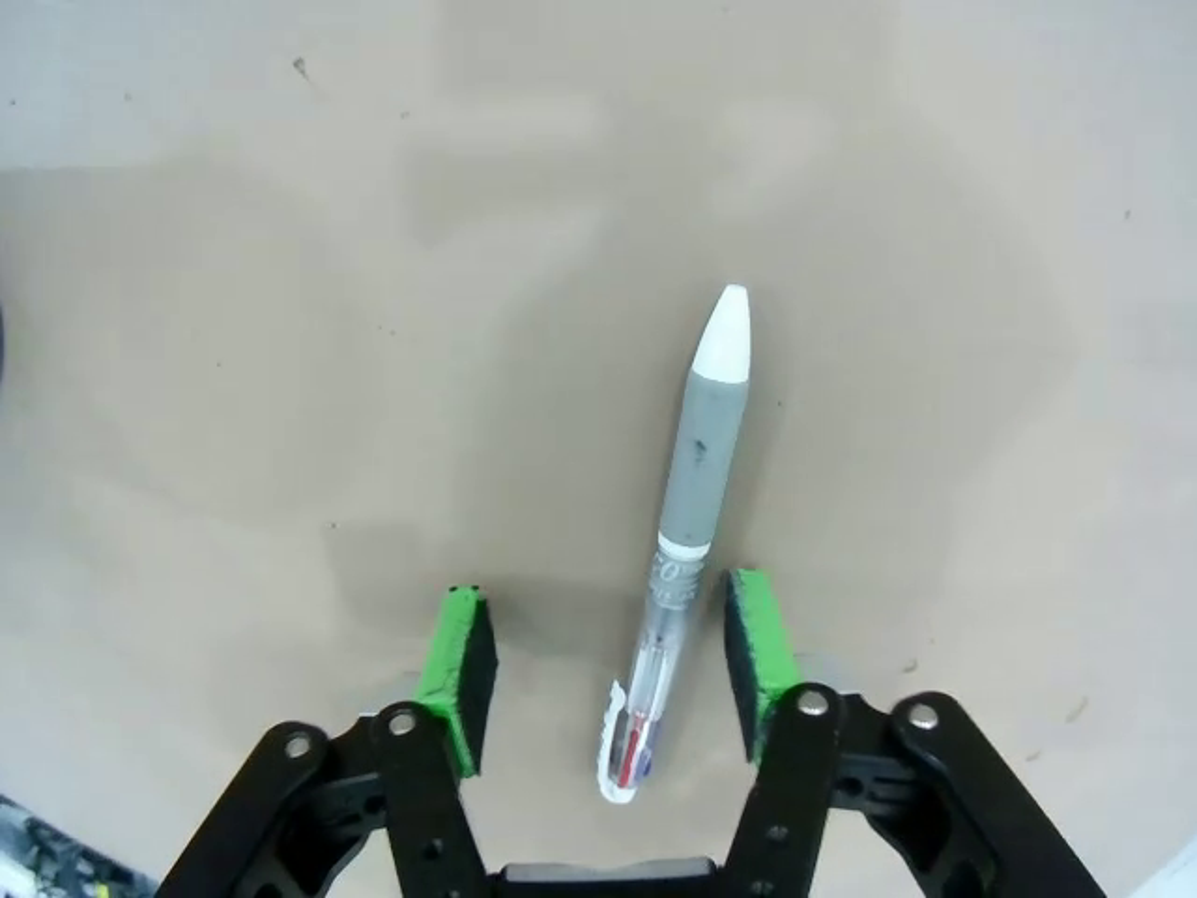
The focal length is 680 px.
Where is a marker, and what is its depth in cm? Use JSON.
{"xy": [717, 384], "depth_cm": 11.9}
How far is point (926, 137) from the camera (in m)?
0.10
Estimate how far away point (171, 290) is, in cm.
12.1
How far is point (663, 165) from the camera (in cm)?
10.9
